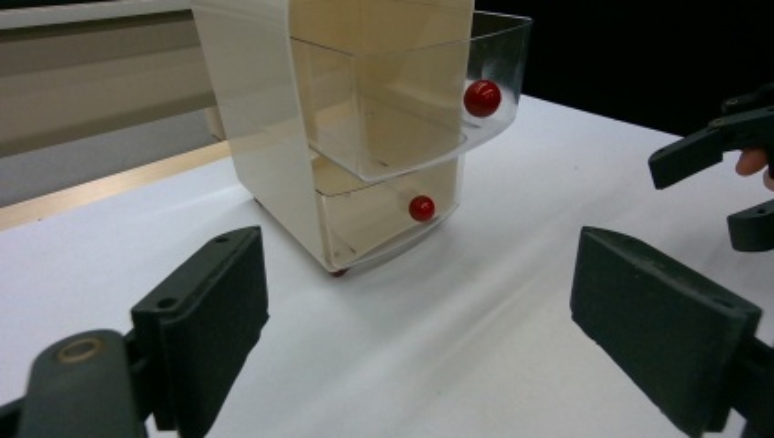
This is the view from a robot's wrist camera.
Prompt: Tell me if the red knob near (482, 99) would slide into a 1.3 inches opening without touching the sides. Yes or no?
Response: yes

